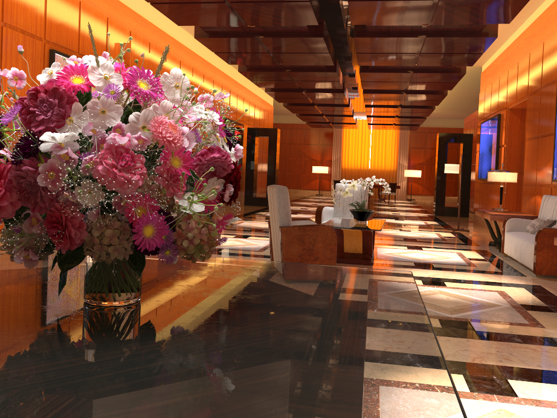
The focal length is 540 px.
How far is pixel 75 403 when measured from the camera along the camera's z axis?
79 cm

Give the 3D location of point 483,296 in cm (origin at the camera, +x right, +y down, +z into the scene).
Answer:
(195, 83, 514)

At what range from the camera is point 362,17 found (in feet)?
23.9

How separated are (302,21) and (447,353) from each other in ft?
18.2

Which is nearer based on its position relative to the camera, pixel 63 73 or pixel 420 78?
pixel 63 73

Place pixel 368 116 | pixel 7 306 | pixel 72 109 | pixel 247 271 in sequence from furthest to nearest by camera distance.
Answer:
1. pixel 368 116
2. pixel 247 271
3. pixel 7 306
4. pixel 72 109

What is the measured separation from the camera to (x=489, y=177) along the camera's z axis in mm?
8736

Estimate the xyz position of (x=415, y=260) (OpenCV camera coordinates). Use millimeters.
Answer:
(1837, 683, 7219)

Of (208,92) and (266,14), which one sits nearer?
(266,14)

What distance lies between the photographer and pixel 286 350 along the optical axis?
106cm

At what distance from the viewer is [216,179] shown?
4.19 feet

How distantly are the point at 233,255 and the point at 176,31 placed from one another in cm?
637

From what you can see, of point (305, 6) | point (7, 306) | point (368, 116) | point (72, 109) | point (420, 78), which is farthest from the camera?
point (368, 116)

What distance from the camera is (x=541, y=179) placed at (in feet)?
28.1

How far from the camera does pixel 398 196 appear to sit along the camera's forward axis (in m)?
27.4

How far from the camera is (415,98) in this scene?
14.5m

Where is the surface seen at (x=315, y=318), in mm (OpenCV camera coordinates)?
(88, 263, 1300)

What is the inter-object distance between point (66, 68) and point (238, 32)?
7.98 m

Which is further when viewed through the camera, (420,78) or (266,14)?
(420,78)

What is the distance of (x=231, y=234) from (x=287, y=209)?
4.14m

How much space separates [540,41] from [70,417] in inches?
393

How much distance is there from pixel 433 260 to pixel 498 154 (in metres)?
5.50

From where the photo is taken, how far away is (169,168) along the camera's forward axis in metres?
1.20
